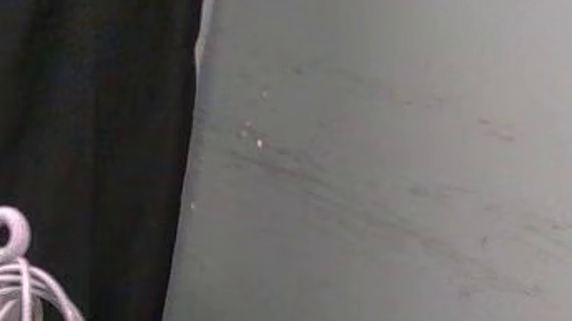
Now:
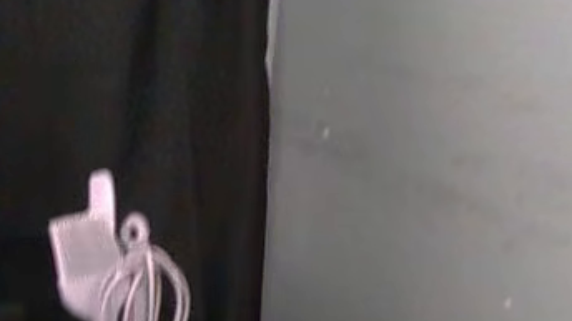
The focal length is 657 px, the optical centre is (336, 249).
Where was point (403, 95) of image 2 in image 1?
[356, 109]
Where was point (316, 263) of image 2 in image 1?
[231, 296]
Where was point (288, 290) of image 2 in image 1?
out of view
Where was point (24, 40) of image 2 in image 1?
out of view
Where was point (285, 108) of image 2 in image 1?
[211, 112]
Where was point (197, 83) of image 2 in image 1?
[108, 69]
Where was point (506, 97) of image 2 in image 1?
[479, 123]
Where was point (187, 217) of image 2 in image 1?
[78, 227]
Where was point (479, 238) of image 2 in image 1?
[432, 282]
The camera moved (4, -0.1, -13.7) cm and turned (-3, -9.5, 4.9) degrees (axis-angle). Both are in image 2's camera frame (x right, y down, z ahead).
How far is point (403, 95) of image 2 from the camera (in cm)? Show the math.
Same point in image 1: (356, 109)
Lens distortion: small
Without the rotation = (356, 109) rotated by (3, 9.5, -4.9) degrees = (453, 64)
Disparity in x = 453 - 403 = 50 px
Pixels from centre = 453 - 336 = 117 px
Depth = (focal length * move right - pixels from centre * move ahead) / disparity = (657 * 4 - 117 * (-13.7)) / 50 = (2628 - (-1602.9)) / 50 = 4230.9 / 50 = 84.6 cm
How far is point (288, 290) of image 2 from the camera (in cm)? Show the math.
Same point in image 1: out of view, so can't triangulate
Depth by eye ~ 106.3 cm
